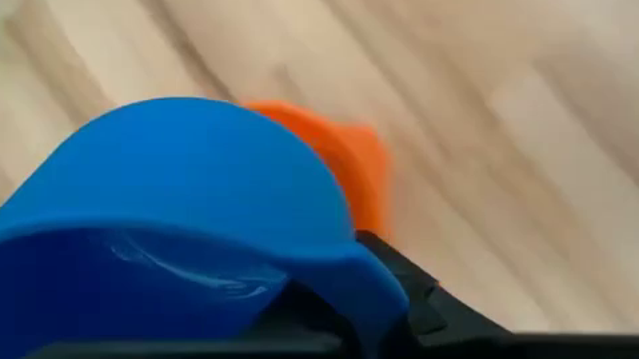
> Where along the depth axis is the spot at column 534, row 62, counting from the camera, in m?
0.169 m.
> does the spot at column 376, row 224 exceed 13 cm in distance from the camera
Yes.
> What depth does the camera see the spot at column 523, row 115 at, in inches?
6.7 in.
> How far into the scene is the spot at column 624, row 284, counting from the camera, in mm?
167 mm.
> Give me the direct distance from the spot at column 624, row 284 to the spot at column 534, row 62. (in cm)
9.2 cm.
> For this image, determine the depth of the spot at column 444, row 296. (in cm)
7.1 cm.
